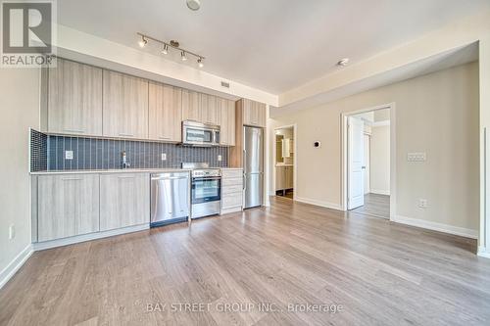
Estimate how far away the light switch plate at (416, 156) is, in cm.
301.6
